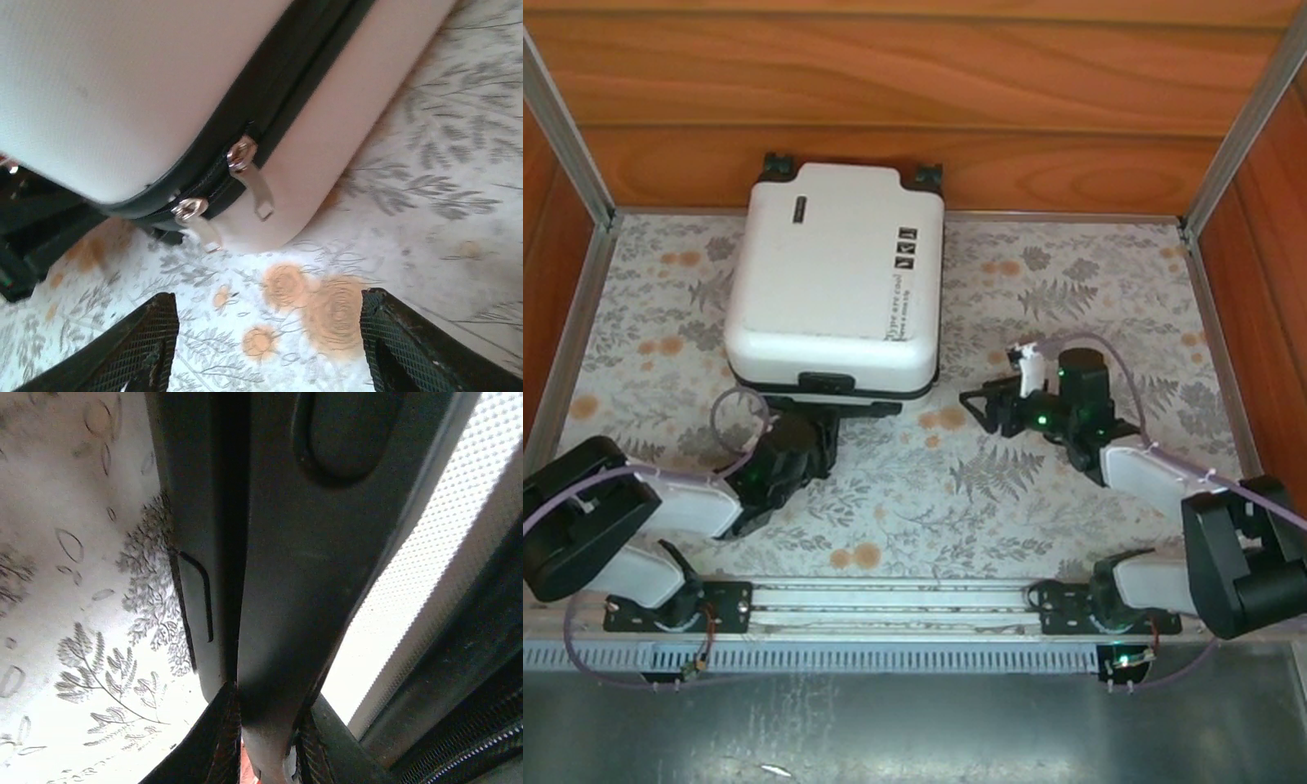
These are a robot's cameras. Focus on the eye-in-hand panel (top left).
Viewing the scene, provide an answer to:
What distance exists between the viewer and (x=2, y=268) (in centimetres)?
22.5

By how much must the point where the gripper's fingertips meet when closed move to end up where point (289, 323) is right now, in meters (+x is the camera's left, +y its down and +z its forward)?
(-0.015, 0.045, 0.101)

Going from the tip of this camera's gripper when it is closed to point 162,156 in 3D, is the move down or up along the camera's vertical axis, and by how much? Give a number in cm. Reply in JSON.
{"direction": "up", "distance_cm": 4.8}

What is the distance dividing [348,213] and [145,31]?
0.160m

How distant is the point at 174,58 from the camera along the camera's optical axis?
106 mm

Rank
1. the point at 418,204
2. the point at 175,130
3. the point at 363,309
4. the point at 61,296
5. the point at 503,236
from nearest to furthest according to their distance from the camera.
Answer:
1. the point at 363,309
2. the point at 175,130
3. the point at 503,236
4. the point at 418,204
5. the point at 61,296

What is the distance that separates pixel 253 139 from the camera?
131mm

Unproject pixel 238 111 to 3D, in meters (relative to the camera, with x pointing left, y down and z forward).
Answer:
(0.010, -0.034, 0.123)

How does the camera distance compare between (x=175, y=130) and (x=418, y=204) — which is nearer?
(x=175, y=130)

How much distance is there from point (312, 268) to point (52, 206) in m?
0.192

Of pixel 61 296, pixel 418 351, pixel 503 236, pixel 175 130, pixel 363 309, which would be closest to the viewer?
pixel 418 351

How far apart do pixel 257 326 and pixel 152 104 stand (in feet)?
0.510

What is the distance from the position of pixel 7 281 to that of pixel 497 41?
0.387 meters

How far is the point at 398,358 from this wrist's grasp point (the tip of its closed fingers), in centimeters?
3.8

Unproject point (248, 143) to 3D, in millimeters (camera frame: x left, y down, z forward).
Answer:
(6, -22, 127)

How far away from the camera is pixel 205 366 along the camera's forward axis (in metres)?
0.211

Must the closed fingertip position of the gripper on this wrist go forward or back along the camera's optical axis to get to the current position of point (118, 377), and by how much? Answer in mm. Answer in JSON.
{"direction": "back", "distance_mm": 35}

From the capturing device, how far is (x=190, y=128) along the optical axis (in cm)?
11.8

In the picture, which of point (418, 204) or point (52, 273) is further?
point (52, 273)

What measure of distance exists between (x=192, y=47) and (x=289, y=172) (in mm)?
76

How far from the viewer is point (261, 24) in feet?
0.388

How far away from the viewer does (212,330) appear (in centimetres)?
22.2

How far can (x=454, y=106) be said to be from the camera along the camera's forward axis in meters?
0.210

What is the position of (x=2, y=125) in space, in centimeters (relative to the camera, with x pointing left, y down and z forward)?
(8.3, -2.3, 10.0)

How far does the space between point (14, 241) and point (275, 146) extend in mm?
206

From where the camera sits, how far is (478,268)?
160 mm

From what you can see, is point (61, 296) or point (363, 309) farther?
point (61, 296)
